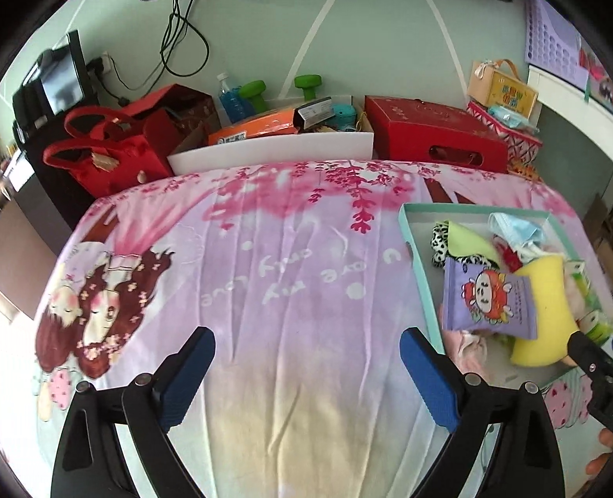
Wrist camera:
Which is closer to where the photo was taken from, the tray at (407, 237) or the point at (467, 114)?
The tray at (407, 237)
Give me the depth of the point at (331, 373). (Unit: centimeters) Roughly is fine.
18 cm
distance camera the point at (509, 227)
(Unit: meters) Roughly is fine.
0.21 m
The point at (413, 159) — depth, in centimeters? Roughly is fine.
44 cm
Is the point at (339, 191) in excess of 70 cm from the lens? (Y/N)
N
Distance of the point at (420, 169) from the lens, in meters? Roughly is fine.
0.36 m
